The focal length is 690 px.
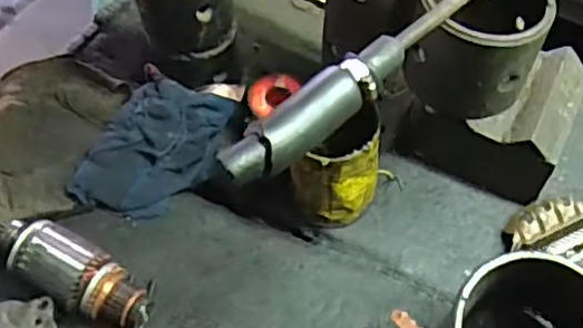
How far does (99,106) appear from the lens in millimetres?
662

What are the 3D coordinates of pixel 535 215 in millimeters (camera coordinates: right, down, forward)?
(211, 45, 581)

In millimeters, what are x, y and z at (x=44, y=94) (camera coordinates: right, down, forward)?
(-233, -66, 665)

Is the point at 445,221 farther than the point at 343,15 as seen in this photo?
Yes

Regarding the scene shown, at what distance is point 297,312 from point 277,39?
0.999 feet

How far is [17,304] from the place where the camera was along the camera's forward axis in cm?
53.5

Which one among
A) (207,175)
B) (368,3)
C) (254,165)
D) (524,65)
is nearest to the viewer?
(254,165)

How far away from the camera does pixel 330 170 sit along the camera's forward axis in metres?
0.521

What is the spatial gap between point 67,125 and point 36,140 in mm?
30

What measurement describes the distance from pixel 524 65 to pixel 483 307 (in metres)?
0.215

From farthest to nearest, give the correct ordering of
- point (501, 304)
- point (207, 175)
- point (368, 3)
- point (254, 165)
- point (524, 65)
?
point (207, 175) > point (501, 304) > point (368, 3) > point (524, 65) > point (254, 165)

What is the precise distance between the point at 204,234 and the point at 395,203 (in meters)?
0.171

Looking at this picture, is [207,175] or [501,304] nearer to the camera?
[501,304]

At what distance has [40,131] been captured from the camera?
0.650 meters

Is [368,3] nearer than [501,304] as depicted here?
Yes

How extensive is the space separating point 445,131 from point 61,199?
0.344m

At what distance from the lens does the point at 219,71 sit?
0.633 meters

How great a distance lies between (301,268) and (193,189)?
0.127m

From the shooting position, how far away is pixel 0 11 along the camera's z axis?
2286 millimetres

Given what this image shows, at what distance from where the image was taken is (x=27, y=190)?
2.030ft

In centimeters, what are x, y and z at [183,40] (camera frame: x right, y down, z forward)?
(-9.1, -10.4, 58.3)

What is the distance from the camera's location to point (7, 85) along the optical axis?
674mm

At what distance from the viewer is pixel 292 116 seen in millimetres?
368
